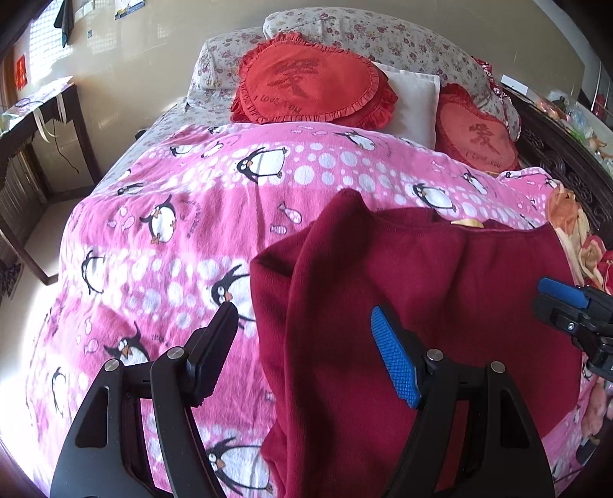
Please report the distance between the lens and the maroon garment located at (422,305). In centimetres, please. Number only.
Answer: 15
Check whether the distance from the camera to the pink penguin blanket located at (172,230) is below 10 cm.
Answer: no
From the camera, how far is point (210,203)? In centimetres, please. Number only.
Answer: 20
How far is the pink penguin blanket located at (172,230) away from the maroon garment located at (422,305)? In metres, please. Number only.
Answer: 0.22
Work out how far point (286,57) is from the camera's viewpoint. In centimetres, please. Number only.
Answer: 46
